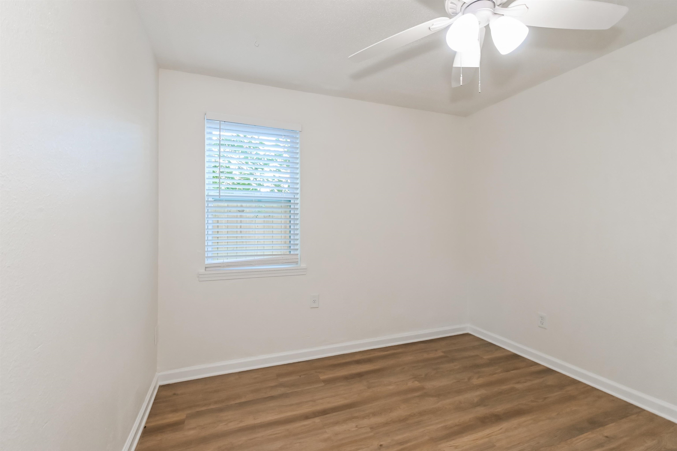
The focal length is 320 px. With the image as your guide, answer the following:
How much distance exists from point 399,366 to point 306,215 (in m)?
1.59

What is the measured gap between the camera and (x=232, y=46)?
2.26 meters

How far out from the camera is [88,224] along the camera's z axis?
1.21 m

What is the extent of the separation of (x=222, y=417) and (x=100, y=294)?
4.20 ft

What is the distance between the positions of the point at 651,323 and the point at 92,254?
3271mm

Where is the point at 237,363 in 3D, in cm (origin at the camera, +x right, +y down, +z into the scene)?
(-87, 118, 276)

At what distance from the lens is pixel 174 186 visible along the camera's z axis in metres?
2.61

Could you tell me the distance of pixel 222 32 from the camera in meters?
2.10

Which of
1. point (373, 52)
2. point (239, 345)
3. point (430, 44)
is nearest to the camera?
point (373, 52)

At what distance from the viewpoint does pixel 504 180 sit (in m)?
3.28

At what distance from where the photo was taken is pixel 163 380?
2.54 metres

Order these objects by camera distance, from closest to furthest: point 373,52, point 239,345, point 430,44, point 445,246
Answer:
point 373,52
point 430,44
point 239,345
point 445,246

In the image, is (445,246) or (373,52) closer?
(373,52)

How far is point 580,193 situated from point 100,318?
10.7 ft

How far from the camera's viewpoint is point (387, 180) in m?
3.38

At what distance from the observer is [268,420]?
6.85 feet

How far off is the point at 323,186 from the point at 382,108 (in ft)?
3.53

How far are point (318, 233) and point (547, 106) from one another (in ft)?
7.69

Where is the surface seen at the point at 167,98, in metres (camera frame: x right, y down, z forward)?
(-1.37, -1.02, 2.57)

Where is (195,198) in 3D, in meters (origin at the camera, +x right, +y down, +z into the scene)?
(-1.18, -0.23, 2.66)

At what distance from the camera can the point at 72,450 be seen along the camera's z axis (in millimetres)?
1082

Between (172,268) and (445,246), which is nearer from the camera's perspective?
(172,268)

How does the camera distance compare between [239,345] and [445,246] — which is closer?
[239,345]
